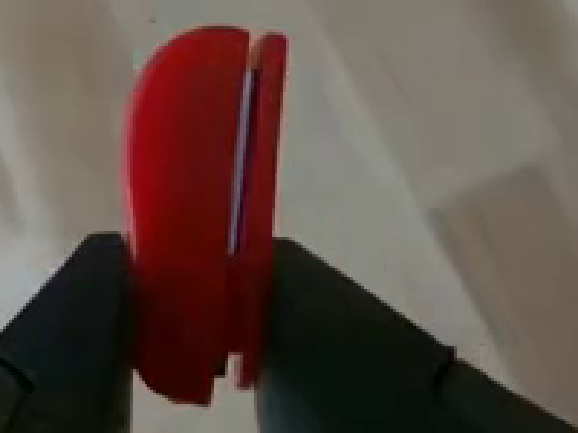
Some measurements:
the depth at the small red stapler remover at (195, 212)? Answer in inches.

About 3.8 in.

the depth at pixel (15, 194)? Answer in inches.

About 9.1 in.

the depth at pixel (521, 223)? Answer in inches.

About 7.6 in.

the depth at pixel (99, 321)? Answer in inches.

About 3.2 in.

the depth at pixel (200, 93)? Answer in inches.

About 3.9 in.

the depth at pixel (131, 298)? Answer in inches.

About 3.6 in.

